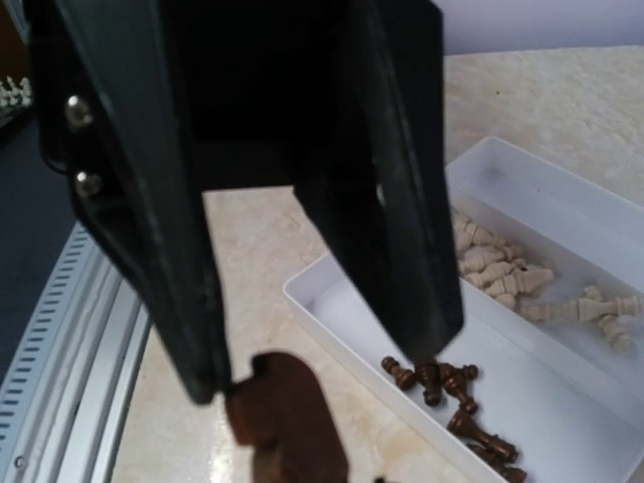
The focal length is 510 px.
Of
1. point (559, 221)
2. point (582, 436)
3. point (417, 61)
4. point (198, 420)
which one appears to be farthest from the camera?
point (559, 221)

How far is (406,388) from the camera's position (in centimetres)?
34.6

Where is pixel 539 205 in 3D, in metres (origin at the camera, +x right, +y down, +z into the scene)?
(0.209, -0.034, 0.458)

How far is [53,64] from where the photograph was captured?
110 millimetres

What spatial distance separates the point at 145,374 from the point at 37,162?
43.2cm

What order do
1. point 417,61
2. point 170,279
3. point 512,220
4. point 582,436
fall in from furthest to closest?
point 512,220
point 582,436
point 417,61
point 170,279

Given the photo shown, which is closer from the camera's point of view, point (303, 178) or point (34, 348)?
point (303, 178)

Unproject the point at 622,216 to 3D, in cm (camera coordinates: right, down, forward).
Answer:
(26.4, -2.2, 40.5)

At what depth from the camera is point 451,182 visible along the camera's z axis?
0.47 m

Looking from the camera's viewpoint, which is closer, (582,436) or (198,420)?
(582,436)

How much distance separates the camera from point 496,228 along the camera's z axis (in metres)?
0.43

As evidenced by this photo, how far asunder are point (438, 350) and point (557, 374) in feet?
0.97

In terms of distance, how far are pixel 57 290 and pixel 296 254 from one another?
243 mm

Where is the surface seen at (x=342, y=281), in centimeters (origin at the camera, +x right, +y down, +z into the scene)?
(2.1, 3.3, 43.2)

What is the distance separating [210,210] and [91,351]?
190mm

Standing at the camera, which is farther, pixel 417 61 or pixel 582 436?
pixel 582 436

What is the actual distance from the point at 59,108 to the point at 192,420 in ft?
1.00

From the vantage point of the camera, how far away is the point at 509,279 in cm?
38.0

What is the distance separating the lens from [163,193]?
7.6 cm

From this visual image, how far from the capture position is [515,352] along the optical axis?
0.36m

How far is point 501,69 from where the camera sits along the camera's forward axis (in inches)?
25.67

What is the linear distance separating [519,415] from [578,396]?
0.04 m

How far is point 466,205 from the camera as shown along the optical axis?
0.45 m
